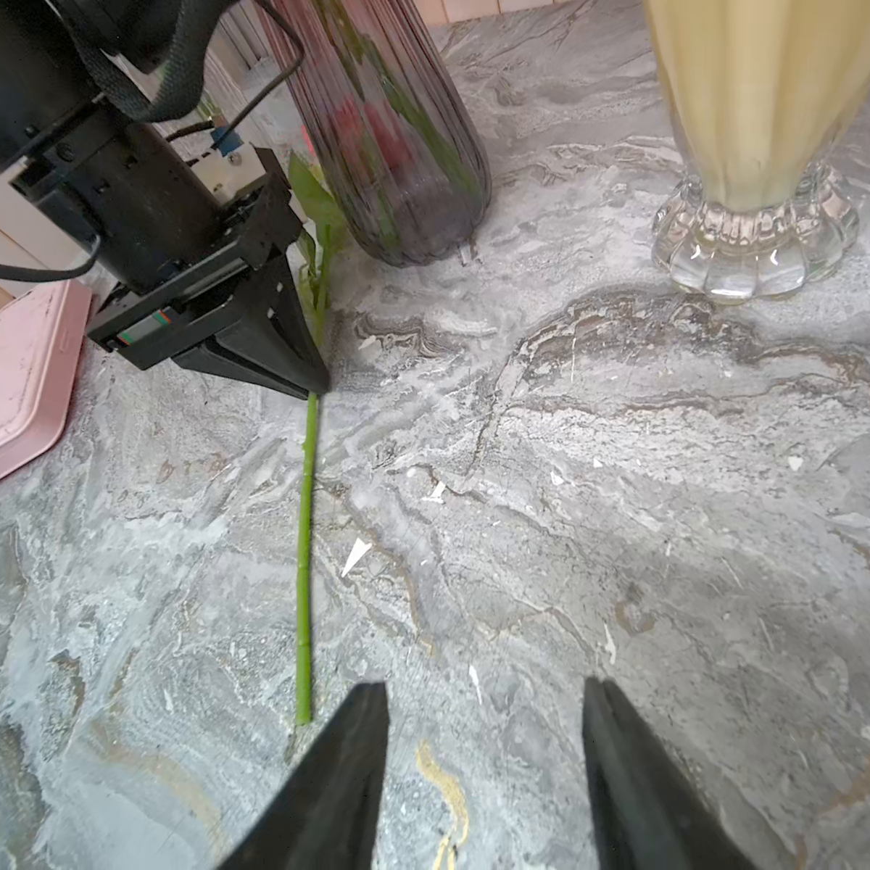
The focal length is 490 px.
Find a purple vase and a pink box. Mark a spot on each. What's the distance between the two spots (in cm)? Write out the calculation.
Purple vase: at (388, 122), depth ≈ 26.9 cm
Pink box: at (11, 418), depth ≈ 36.9 cm
Offset across the image ≈ 34.2 cm
Depth offset = 36.9 - 26.9 = 10.0 cm
Distance = √(offset across the image² + depth offset²) = √(34.2² + 10.0²) = 35.6 cm
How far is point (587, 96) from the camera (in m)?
0.364
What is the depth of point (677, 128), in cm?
20.9
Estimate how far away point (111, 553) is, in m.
0.304
